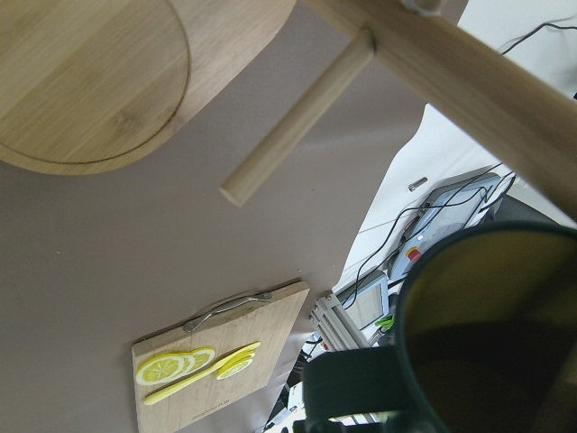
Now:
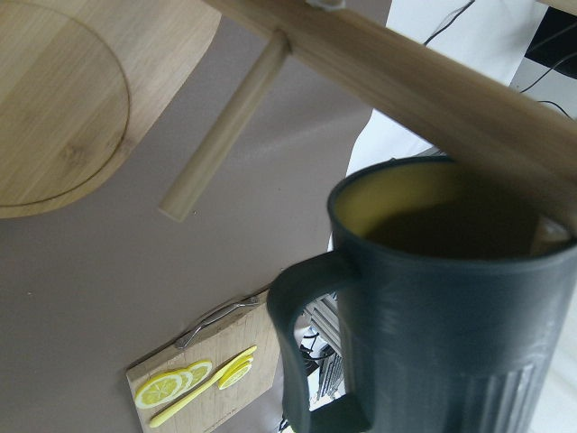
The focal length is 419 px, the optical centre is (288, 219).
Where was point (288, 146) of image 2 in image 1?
[330, 148]
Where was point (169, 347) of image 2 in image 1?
[178, 329]
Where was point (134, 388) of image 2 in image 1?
[137, 363]
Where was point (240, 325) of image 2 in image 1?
[249, 318]
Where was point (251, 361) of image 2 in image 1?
[252, 356]
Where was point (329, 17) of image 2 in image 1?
[423, 21]
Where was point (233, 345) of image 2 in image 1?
[239, 338]
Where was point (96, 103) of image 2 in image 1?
[156, 74]
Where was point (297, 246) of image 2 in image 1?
[318, 250]
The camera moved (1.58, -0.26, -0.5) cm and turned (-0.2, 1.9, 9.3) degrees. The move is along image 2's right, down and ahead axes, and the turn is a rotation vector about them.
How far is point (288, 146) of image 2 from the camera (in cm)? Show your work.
In image 1: (330, 148)
Lens distortion: small
With the camera's turn undone = (330, 148) rotated by (0.2, -1.9, -9.3) degrees = (304, 142)
Shift in x = 304 - 288 = 16 px
Pixels from centre = 304 - 288 = 16 px
Depth = (focal length × move right - pixels from centre × move ahead) / shift = (419 × 1.58 - 16 × (-0.5)) / 16 = (662.02 - (-8)) / 16 = 670.02 / 16 = 41.9 cm
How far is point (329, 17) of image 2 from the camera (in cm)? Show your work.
In image 1: (423, 21)
Lens distortion: small
With the camera's turn undone = (423, 21) rotated by (0.2, -1.9, -9.3) degrees = (375, 3)
Shift in x = 375 - 329 = 46 px
Pixels from centre = 375 - 288 = 87 px
Depth = (focal length × move right - pixels from centre × move ahead) / shift = (419 × 1.58 - 87 × (-0.5)) / 46 = (662.02 - (-43.5)) / 46 = 705.52 / 46 = 15.3 cm
